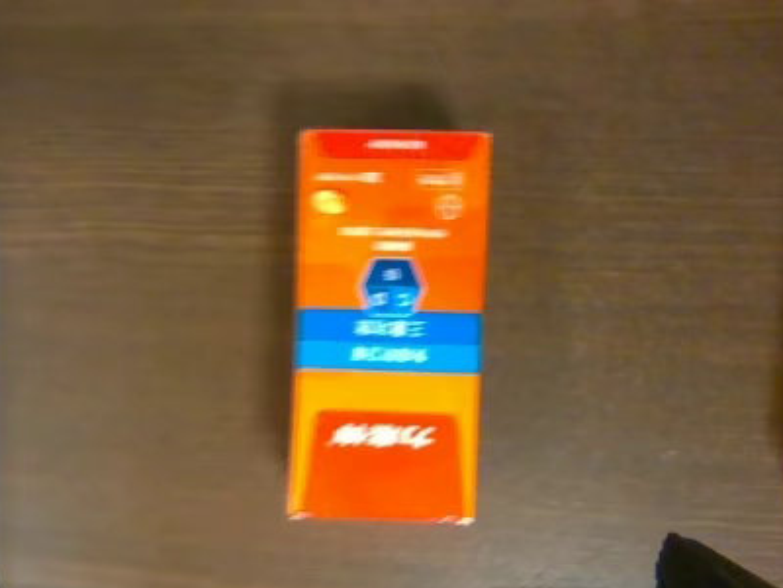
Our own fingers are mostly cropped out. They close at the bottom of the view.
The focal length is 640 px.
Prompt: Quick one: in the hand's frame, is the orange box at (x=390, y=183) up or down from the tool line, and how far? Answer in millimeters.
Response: You'd move 29 millimeters up.

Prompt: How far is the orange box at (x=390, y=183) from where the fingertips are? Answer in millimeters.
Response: 177 millimeters, roughly.

